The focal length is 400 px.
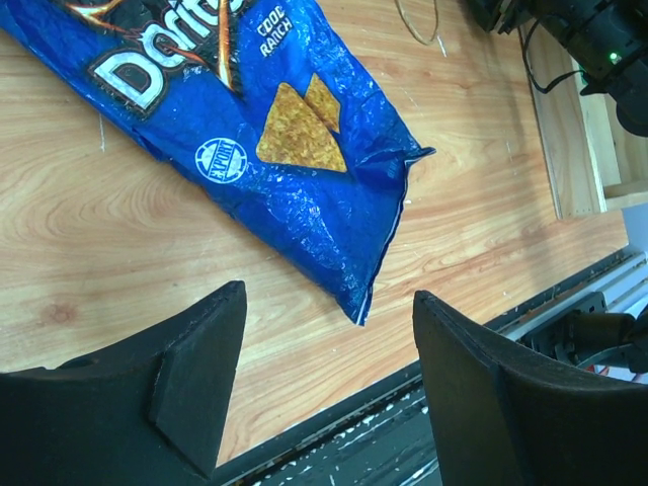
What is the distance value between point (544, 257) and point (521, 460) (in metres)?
0.476

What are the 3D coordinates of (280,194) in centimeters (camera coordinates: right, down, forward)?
(-3.0, -3.1, 24.1)

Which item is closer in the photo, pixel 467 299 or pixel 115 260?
pixel 115 260

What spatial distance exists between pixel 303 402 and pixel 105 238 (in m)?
0.169

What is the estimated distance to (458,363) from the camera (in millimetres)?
97

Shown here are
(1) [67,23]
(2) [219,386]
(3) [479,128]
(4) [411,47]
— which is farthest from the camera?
(3) [479,128]

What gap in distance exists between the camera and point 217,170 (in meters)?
0.226

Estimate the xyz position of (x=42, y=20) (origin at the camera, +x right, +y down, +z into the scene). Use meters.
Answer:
(-0.146, -0.114, 0.198)

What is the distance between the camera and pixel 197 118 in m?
0.232

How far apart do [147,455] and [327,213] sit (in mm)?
199

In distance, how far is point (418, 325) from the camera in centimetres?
13.9

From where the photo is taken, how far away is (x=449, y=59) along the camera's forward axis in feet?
1.381

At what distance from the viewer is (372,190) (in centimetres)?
29.7

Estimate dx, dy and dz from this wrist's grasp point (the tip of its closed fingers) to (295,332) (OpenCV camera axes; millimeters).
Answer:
(-24, 43, 134)

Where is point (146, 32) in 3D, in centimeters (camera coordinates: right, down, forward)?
(-10.7, -12.4, 22.6)

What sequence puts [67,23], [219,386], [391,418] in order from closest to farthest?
[219,386]
[67,23]
[391,418]

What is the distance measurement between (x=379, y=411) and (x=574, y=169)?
0.387 meters

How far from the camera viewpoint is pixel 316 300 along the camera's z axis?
29.6 centimetres

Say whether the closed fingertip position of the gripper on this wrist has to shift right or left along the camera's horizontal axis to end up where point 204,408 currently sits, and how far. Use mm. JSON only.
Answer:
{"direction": "left", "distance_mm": 32}

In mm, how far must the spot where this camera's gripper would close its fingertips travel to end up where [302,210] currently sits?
109

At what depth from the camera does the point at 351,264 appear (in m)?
0.274

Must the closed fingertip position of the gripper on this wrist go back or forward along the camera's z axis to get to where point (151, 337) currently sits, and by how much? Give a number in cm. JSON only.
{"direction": "back", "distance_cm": 5.7}

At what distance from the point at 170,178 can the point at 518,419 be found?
0.235 meters

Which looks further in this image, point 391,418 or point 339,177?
point 391,418

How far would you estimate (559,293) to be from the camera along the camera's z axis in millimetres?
495

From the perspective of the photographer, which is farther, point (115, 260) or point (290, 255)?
point (290, 255)

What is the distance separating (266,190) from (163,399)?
17.1cm
